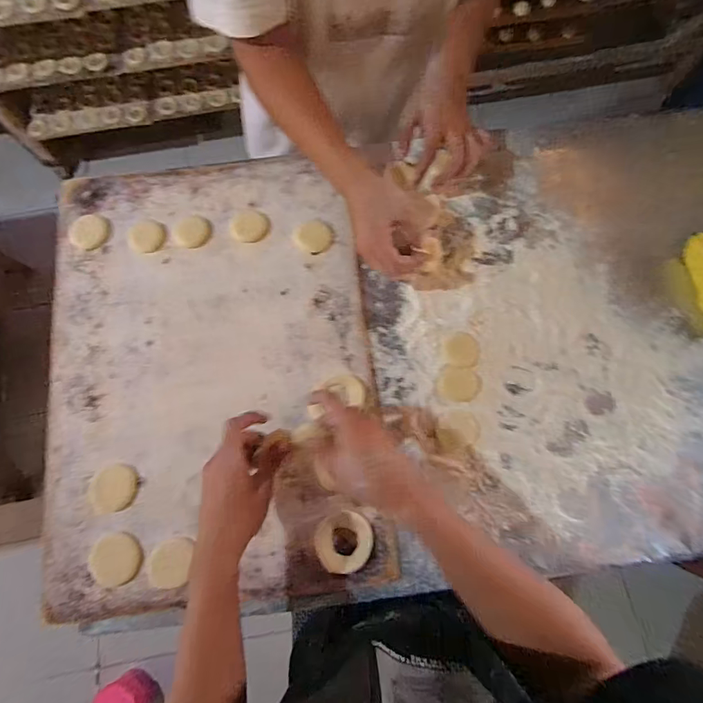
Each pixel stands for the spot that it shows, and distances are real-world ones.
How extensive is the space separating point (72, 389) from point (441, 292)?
51.6 centimetres

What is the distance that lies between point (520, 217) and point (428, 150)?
6.79 inches

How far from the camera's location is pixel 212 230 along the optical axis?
0.635 meters

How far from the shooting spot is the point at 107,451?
1.806 feet

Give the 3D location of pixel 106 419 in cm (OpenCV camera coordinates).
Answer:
(-31.9, 8.8, 56.6)

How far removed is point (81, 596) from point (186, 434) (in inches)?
8.55

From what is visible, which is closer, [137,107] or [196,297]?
[196,297]

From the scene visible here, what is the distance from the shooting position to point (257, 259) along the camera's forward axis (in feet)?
2.047

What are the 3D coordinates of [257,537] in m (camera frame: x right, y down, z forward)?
(-0.115, 0.229, 0.536)

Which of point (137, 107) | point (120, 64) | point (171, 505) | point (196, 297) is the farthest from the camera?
point (137, 107)

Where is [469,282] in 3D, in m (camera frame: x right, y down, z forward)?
(0.170, -0.099, 0.624)

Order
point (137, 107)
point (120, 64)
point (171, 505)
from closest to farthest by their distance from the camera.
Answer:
point (171, 505) < point (120, 64) < point (137, 107)

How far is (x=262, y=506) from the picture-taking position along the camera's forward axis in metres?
0.441

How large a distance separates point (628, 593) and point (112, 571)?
143.1 cm

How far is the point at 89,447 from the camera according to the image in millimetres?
553

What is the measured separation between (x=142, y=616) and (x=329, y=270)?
0.494m

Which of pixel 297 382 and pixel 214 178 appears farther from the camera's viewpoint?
pixel 214 178

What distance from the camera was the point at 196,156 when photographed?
5.969ft

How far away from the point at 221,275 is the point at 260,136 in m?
0.382

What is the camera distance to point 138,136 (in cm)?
178.3

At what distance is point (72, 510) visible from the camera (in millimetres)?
548

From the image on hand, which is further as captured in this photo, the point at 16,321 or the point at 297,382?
the point at 16,321

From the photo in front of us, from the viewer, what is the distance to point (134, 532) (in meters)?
0.529
